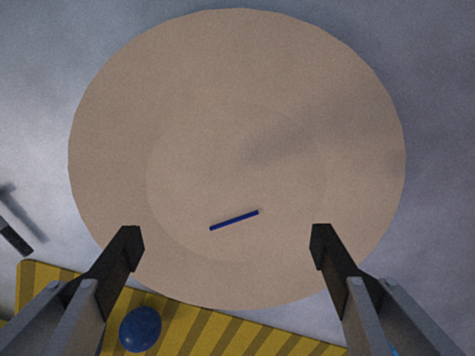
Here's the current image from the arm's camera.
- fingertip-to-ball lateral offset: left 3 inches
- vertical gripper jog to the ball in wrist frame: down 6 inches
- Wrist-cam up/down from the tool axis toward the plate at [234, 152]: up
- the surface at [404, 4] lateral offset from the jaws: right 4 inches
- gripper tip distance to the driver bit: 3 inches
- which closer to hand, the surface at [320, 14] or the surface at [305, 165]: the surface at [305, 165]
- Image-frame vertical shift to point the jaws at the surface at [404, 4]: up
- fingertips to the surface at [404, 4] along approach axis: 3 inches
